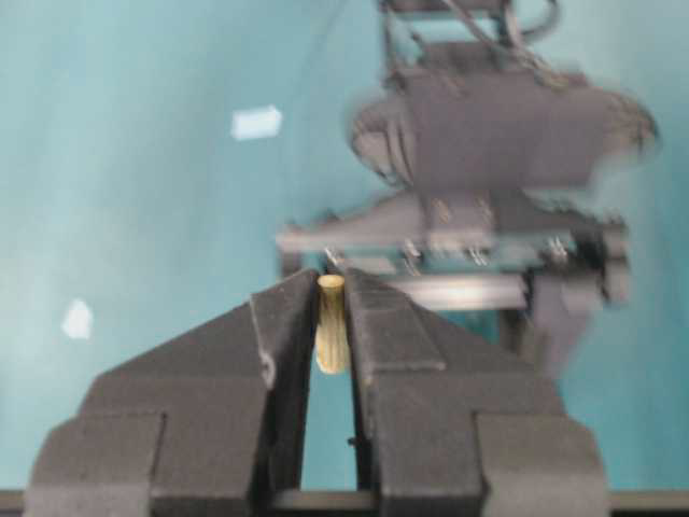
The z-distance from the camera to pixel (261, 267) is 14.8in.
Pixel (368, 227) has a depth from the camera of 10.0in.
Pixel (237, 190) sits 15.6in from the camera.
